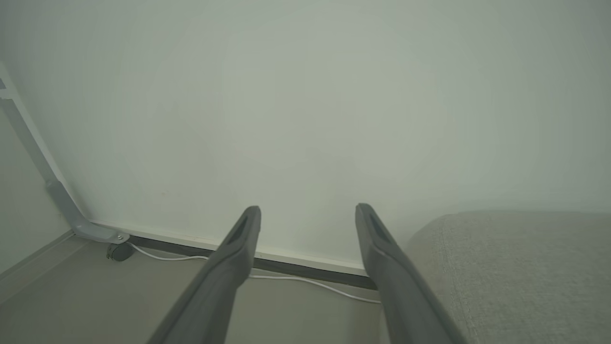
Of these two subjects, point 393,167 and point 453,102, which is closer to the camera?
point 453,102

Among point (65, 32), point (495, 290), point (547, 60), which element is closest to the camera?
point (495, 290)

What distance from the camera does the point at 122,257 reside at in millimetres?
710

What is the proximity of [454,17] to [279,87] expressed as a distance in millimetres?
264

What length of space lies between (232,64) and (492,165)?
46.4 centimetres

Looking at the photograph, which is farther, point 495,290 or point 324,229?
point 324,229

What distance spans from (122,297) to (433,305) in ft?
2.541

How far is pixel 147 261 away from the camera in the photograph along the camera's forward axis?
0.701 meters

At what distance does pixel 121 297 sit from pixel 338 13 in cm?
78.9

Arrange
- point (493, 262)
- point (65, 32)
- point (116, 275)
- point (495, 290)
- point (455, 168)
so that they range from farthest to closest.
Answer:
point (116, 275) > point (65, 32) > point (455, 168) > point (493, 262) > point (495, 290)

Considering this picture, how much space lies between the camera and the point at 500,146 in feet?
1.163

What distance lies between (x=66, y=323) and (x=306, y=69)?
2.575 feet

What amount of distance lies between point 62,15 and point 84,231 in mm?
598

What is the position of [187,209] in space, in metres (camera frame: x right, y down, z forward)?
(-0.315, 0.051, 0.624)

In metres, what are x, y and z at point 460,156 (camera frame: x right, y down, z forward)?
(0.254, -0.056, 0.379)

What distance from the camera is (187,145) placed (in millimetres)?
513

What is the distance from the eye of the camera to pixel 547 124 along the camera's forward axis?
0.322 m

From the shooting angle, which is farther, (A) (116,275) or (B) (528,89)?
(A) (116,275)

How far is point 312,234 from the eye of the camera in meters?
0.554

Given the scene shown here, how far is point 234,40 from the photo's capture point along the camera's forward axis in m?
0.377

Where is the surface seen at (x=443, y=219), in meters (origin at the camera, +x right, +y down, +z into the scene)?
(0.178, 0.037, 0.298)

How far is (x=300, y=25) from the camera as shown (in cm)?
34.3

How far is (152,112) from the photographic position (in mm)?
492
